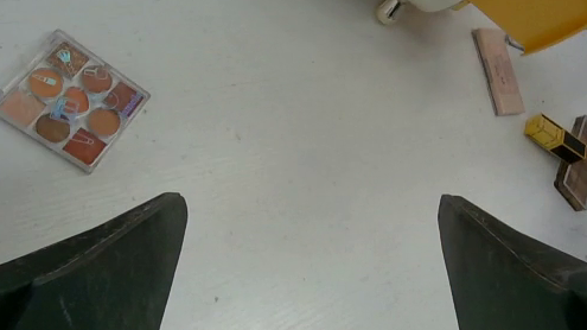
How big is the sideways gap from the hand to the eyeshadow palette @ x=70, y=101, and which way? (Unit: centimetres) 15.8cm to the left
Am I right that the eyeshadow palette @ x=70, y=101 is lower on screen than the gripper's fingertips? no
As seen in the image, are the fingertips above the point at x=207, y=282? yes
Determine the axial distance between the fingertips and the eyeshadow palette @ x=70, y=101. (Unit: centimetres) approximately 12.8cm
